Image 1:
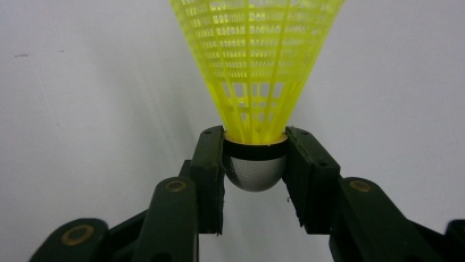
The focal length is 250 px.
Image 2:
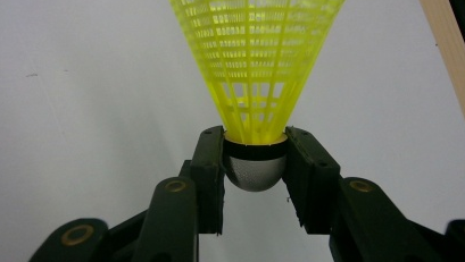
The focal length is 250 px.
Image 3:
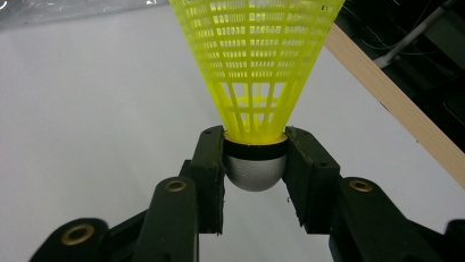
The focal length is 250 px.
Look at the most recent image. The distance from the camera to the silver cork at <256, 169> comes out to 3.3 inches.
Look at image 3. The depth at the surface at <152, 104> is 9.1 inches.
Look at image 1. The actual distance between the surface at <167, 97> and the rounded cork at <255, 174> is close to 3.8 inches.
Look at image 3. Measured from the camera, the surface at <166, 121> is 8.9 inches away.
